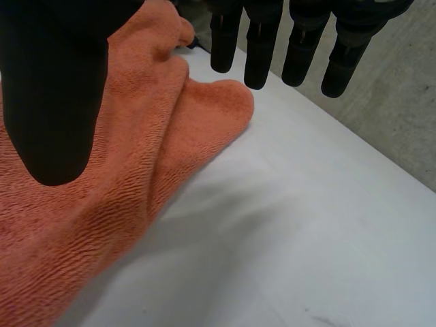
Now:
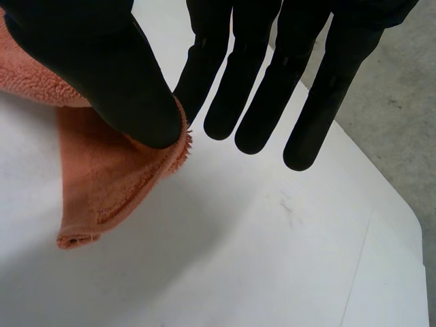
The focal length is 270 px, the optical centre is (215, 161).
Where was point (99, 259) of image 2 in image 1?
out of view
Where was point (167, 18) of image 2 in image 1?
[313, 163]
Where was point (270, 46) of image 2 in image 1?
[388, 158]
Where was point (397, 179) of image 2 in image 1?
out of view
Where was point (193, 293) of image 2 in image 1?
out of view
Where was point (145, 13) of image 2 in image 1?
[297, 165]
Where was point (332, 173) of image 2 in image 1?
out of view
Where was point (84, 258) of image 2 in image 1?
out of view
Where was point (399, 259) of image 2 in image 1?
out of view
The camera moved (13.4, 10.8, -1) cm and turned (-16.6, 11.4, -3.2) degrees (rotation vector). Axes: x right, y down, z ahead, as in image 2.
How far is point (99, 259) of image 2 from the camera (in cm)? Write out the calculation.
Same point in image 1: out of view, so can't triangulate
Depth ≈ 16.5 cm
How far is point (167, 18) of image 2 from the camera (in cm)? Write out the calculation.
Same point in image 1: (313, 163)
Lens distortion: small
With the camera's turn undone = (313, 163) rotated by (16.6, -11.4, 3.2) degrees = (260, 88)
Disparity in x = 260 - 167 = 93 px
Pixels from centre = 260 - 215 = 45 px
Depth = (focal length · move right - pixels from centre · move ahead) / disparity = (270 · 13.4 - 45 · (-1)) / 93 = (3618 - (-45)) / 93 = 3663 / 93 = 39.4 cm
